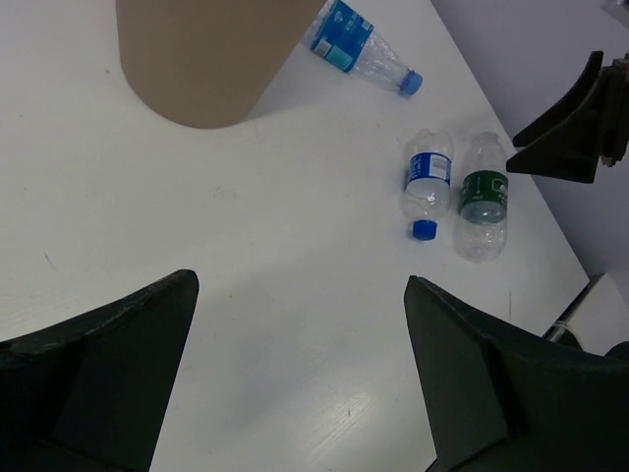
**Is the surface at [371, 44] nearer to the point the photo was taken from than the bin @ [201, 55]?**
no

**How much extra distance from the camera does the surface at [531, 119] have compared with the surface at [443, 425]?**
approx. 60.0 cm

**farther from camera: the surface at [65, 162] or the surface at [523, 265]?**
the surface at [523, 265]

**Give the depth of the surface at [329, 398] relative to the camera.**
approx. 41.0 cm

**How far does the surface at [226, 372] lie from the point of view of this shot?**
approx. 37.1 cm

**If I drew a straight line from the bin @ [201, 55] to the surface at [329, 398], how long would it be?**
approx. 35.2 cm

